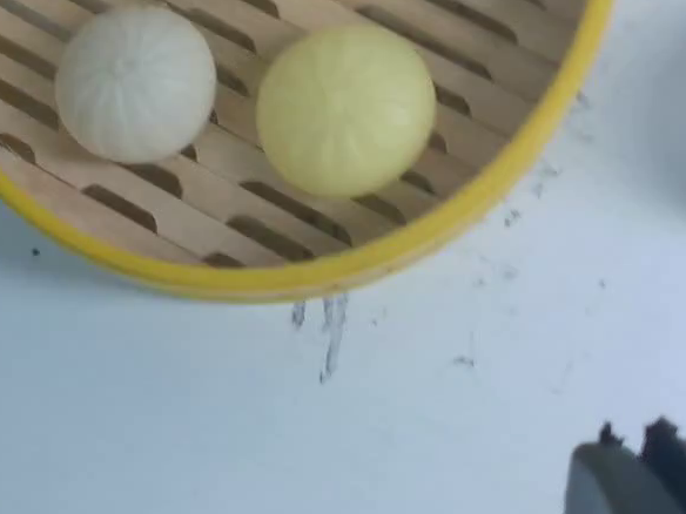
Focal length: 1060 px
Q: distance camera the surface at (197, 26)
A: 14.6 in.
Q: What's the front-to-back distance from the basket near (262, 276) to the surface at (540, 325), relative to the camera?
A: 2.1 in.
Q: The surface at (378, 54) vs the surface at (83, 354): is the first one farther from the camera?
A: No.
